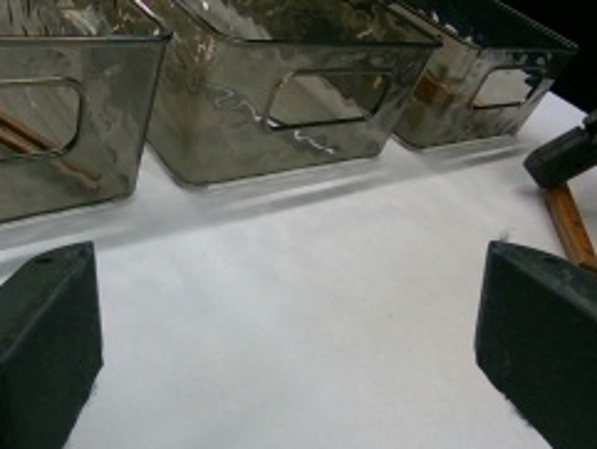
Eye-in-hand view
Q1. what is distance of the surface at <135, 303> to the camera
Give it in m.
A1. roughly 0.194 meters

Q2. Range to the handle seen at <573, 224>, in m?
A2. roughly 0.345 meters

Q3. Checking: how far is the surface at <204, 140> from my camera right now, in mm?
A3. roughly 241 millimeters

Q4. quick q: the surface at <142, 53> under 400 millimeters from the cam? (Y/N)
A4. Y

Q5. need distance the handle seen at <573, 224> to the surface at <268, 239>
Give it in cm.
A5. roughly 20.4 centimeters

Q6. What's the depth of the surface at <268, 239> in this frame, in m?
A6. roughly 0.250 meters

